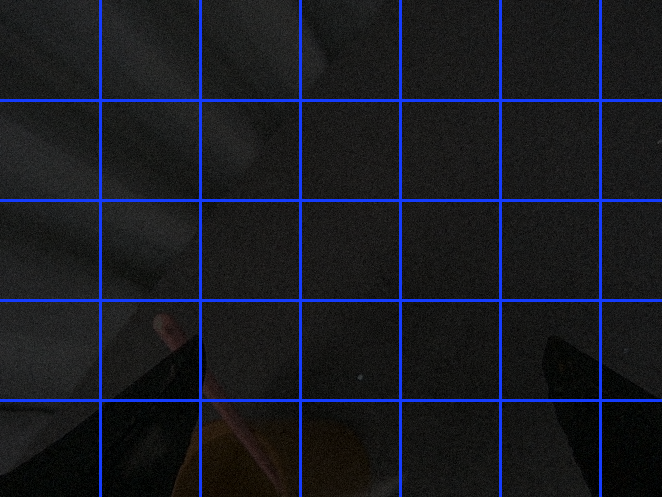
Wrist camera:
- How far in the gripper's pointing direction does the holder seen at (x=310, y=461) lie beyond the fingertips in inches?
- around 2.6 inches
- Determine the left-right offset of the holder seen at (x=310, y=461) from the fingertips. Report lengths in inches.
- 0.8 inches left
